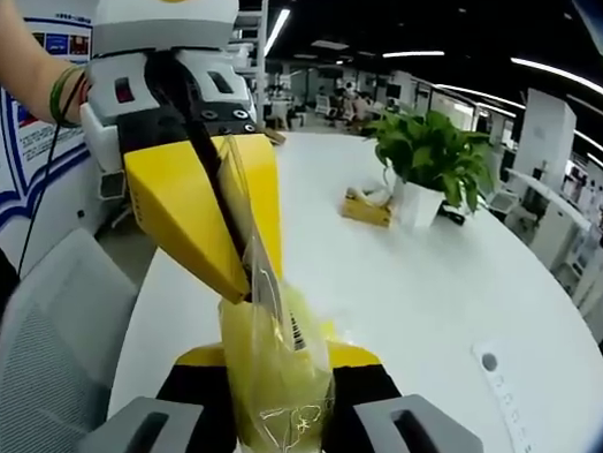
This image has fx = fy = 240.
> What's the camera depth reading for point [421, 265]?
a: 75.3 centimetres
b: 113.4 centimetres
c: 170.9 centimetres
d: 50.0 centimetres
d
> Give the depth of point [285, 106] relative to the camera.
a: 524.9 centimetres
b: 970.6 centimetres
a
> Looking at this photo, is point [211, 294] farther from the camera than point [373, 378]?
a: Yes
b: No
a
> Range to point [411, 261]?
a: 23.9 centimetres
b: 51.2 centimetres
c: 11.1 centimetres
b
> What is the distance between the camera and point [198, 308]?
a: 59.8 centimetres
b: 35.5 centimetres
b
